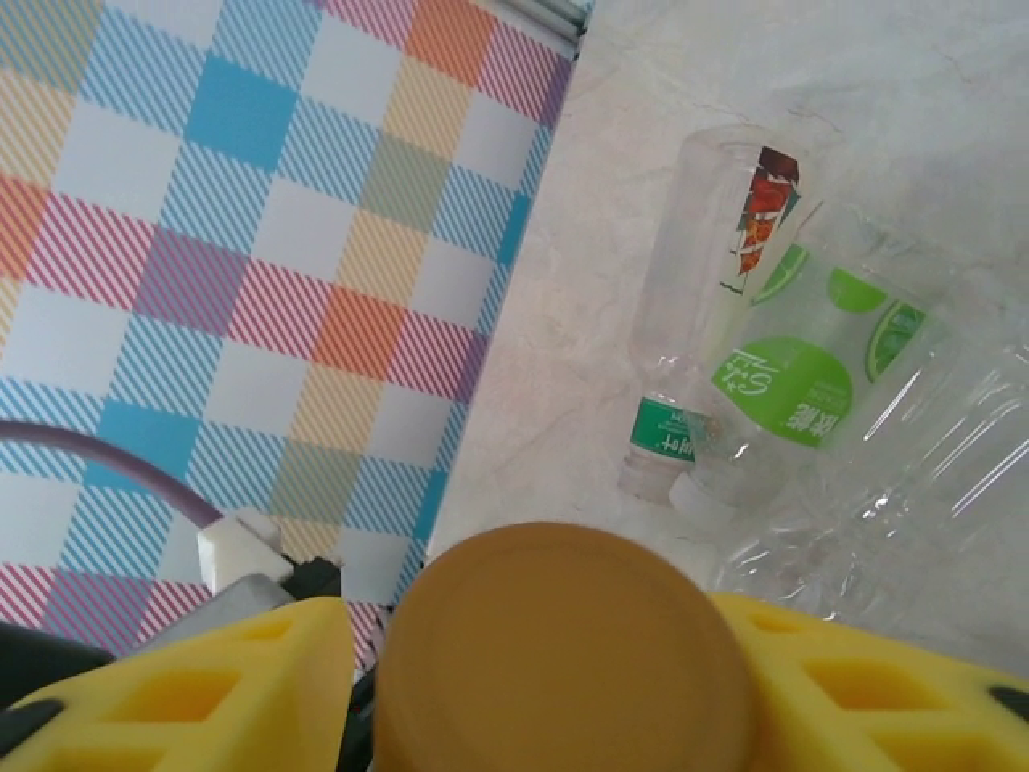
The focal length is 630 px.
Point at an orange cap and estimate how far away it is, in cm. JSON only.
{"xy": [549, 647], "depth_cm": 7.0}
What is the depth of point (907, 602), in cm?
25.2
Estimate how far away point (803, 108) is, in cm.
37.1
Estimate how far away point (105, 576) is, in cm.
62.1
